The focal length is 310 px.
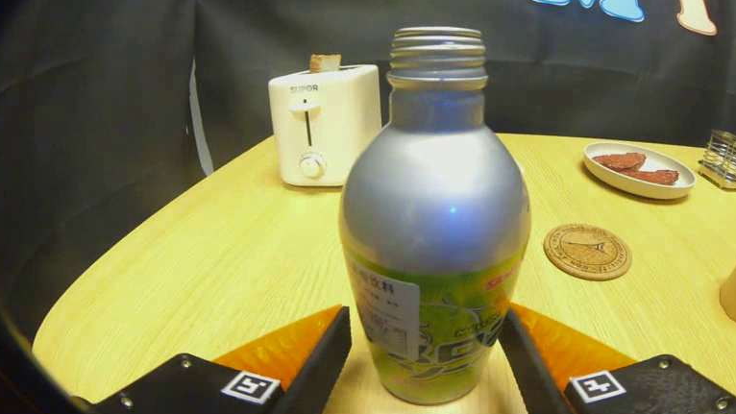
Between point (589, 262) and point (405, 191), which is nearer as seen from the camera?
point (405, 191)

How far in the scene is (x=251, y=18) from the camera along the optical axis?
567 mm

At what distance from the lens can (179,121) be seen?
66.3cm

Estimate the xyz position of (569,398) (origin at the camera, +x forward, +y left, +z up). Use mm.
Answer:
(62, -54, -67)

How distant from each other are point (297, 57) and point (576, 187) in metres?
0.615

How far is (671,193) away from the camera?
25.9 centimetres

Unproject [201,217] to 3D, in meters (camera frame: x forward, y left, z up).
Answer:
(0.362, 0.214, -0.018)

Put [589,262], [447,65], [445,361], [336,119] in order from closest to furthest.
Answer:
1. [447,65]
2. [445,361]
3. [589,262]
4. [336,119]

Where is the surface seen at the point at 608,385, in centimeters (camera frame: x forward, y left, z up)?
(5.6, -6.4, -6.2)

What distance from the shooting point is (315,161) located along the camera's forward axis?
0.361 metres

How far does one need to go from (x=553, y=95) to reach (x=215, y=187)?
68.4 cm

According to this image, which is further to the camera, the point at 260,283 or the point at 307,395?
the point at 260,283

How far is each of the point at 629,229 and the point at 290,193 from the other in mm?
402

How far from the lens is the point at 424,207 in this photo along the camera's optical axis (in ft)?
0.261

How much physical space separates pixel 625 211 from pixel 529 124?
394 millimetres

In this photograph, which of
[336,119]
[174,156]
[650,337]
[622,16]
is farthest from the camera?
[174,156]

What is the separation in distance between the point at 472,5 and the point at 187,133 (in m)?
0.755

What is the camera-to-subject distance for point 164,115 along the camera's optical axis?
2.020 feet

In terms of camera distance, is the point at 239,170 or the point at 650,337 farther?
the point at 239,170

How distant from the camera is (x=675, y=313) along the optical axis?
0.460ft

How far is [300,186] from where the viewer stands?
410 millimetres

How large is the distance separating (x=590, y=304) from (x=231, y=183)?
47.1cm

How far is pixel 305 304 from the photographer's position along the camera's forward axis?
22.3 centimetres
